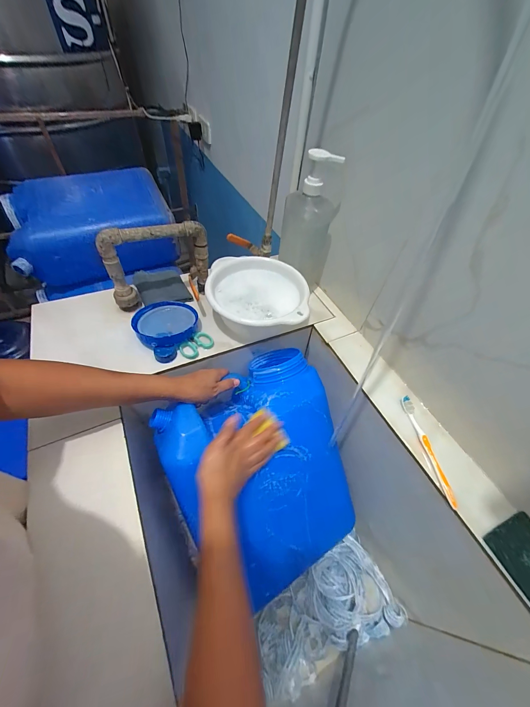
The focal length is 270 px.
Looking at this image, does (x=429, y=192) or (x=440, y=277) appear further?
(x=429, y=192)

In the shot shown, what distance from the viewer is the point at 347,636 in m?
0.58

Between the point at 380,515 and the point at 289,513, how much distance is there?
0.910ft

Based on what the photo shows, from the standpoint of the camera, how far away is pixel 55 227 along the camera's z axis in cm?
70.6

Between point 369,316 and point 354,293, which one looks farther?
point 354,293

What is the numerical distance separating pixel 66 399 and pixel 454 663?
817 mm

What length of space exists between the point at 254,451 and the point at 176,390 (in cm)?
15.3

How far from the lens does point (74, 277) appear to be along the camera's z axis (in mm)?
774

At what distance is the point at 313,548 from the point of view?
0.53 m

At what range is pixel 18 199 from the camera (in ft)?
2.49

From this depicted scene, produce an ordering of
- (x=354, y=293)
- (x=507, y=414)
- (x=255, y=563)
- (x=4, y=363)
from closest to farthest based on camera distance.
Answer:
(x=4, y=363) → (x=507, y=414) → (x=255, y=563) → (x=354, y=293)

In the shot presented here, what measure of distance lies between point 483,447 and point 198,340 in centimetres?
52.0

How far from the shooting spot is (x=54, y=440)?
0.41m

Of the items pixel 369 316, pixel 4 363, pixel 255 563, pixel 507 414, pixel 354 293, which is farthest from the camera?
pixel 354 293

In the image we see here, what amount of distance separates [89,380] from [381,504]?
0.66m

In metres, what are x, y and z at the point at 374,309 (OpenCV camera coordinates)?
(0.219, -0.088, 0.547)

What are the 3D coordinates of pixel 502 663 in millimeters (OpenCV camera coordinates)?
(422, 550, 486)

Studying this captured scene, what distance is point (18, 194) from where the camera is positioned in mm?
759

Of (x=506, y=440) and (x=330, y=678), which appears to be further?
(x=330, y=678)

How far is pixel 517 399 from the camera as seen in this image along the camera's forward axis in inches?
14.44

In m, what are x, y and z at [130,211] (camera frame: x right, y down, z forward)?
(-0.369, -0.389, 0.751)

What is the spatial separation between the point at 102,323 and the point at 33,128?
120.0cm

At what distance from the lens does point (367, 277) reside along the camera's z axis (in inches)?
24.19
